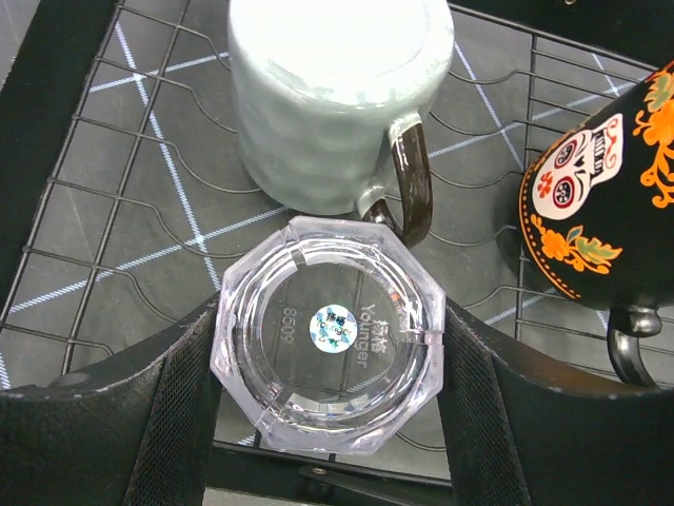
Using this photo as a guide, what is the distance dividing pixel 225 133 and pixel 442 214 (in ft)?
0.46

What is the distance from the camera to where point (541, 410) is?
2.52 inches

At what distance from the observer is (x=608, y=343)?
0.21m

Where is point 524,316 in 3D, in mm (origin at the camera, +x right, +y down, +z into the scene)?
(112, 37, 246)

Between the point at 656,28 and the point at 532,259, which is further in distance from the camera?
the point at 656,28

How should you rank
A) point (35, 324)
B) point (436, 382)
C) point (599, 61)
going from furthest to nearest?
1. point (599, 61)
2. point (35, 324)
3. point (436, 382)

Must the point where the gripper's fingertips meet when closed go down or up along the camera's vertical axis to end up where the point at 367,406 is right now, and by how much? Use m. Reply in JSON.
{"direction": "down", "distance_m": 0.024}

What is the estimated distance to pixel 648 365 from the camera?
25.0 cm

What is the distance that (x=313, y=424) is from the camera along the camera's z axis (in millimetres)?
115

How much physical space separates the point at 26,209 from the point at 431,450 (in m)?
0.23

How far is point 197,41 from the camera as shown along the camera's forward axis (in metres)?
0.26

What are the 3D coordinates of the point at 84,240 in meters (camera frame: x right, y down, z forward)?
(-0.134, -0.008, 0.217)

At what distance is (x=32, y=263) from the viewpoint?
21.1 centimetres

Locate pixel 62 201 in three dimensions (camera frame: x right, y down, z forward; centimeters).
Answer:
(-14.8, -2.9, 22.0)

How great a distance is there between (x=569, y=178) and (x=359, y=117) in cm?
11.7

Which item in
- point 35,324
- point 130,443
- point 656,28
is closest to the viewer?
point 130,443

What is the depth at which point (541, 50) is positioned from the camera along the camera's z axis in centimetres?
29.1

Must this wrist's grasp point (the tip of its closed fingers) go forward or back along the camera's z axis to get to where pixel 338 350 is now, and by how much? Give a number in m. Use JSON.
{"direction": "back", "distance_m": 0.028}

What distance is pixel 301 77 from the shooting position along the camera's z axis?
0.438 ft

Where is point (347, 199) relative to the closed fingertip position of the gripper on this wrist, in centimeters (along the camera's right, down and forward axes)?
(0.8, -4.5, 5.0)

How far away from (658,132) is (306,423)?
0.16 m

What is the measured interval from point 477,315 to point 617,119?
121 millimetres

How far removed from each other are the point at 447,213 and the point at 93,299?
0.20 meters

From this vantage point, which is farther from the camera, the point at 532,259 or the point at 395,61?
the point at 532,259

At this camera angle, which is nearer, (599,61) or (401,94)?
(401,94)

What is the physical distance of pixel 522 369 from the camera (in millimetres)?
81

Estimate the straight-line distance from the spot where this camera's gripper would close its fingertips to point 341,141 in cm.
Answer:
6.0
